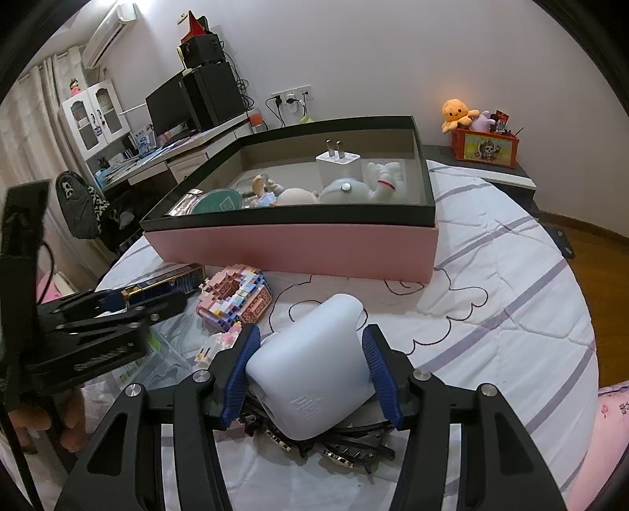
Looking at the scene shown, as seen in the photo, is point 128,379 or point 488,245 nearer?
point 128,379

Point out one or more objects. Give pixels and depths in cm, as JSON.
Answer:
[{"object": "monitor", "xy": [172, 105], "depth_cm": 114.8}, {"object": "charger", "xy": [337, 165], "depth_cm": 18.6}, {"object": "pale blue rounded case", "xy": [314, 373], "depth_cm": 8.3}]

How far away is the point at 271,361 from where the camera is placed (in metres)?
0.079

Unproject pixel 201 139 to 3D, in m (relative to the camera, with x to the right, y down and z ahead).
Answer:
(-0.490, -0.590, 0.910)

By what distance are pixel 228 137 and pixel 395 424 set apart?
1.308 metres

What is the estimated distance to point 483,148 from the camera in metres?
0.775

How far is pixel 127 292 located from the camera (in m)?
0.151

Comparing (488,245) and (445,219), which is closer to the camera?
(488,245)

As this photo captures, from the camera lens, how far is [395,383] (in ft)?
0.225

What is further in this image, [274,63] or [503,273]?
[274,63]

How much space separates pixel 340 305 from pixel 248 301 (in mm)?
71

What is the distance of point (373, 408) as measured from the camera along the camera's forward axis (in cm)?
10.2

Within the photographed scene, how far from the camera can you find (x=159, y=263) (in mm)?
245

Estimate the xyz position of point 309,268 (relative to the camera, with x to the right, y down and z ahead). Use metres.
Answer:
(0.000, -0.001, 0.174)

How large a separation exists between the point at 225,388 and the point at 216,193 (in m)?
0.193

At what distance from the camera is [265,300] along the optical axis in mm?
160

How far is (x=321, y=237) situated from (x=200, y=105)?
128.2 centimetres

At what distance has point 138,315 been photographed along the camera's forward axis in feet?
0.385
